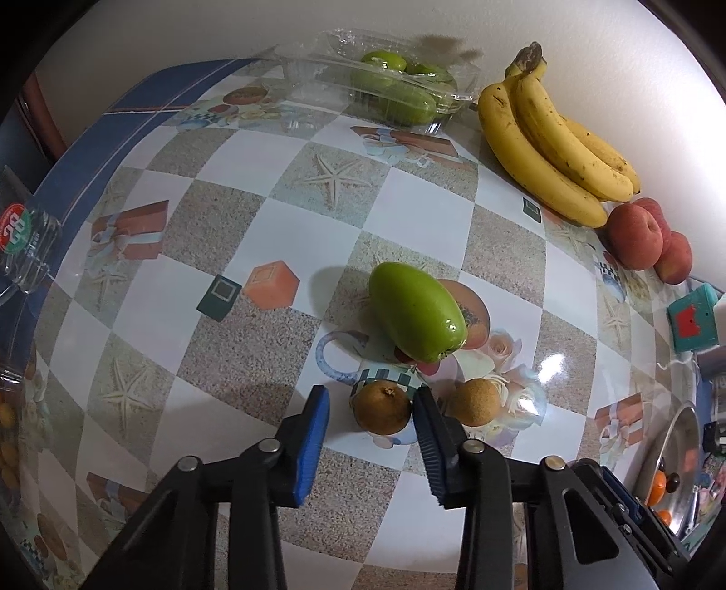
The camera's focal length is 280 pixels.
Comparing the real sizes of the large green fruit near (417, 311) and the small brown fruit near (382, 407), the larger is the large green fruit.
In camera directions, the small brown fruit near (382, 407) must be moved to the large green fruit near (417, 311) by 2cm to the right, 4cm up and 0cm forward.
